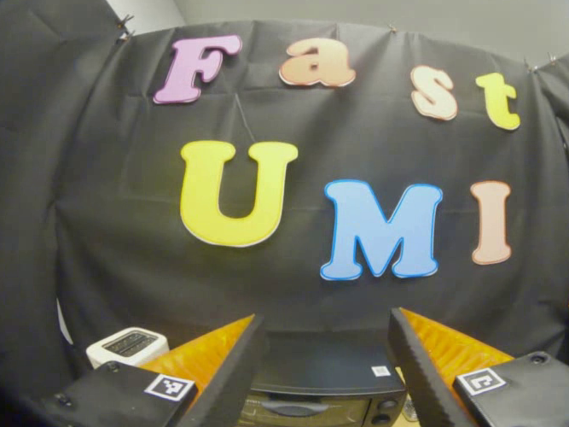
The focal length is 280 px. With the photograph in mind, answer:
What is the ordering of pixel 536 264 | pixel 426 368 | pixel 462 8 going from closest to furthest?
1. pixel 426 368
2. pixel 536 264
3. pixel 462 8

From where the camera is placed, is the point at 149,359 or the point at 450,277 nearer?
the point at 149,359

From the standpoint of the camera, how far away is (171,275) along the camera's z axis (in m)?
0.762

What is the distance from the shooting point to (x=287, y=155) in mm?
770

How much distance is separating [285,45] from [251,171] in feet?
1.835

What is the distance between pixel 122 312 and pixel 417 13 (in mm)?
2892

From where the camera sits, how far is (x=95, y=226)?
77.1 centimetres

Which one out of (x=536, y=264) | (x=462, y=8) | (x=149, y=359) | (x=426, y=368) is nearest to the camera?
(x=426, y=368)

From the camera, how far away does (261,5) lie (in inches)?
69.52

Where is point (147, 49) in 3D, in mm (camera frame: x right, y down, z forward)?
(-621, -760, 853)

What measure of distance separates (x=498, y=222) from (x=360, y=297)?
55.1 cm

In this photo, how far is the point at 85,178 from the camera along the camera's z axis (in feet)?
2.579

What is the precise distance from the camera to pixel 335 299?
74.0 cm

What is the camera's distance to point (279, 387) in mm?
406

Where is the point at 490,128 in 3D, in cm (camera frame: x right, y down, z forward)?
(73.7, -34.0, 73.2)

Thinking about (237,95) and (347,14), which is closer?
(237,95)

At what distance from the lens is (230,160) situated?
2.591 feet

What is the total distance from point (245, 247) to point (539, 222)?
1030 millimetres

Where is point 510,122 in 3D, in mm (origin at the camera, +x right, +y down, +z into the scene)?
(852, -383, 719)

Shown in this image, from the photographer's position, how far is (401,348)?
4.48 inches

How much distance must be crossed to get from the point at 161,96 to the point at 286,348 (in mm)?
981

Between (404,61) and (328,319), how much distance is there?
1.026 m

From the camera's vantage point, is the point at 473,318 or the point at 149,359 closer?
the point at 149,359
